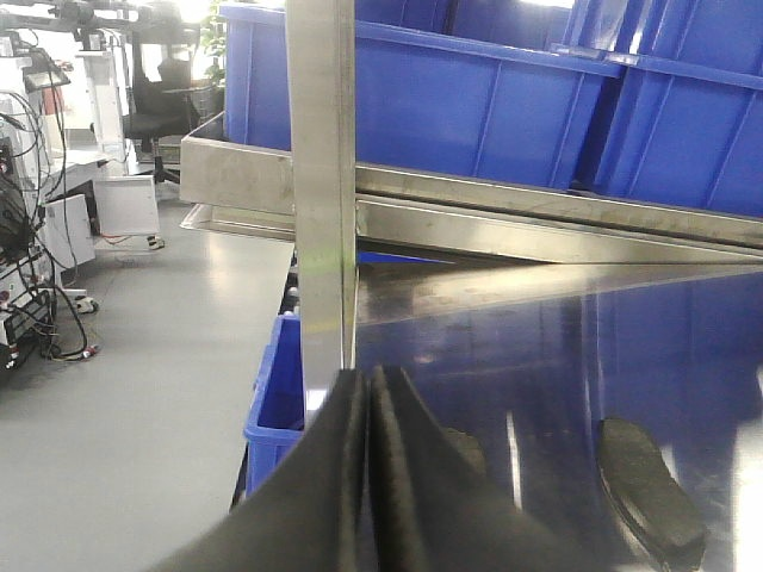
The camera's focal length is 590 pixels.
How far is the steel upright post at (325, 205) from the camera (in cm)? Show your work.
Actual size ≈ 6.2 cm
Opposite edges: (295, 205), (354, 205)
Size in the image = 354 - 295 = 59 px
Depth = focal length · actual size / size in the image = 590 · 6.2 / 59 = 62.0 cm
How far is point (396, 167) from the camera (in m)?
0.746
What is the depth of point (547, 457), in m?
0.358
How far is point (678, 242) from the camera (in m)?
0.675
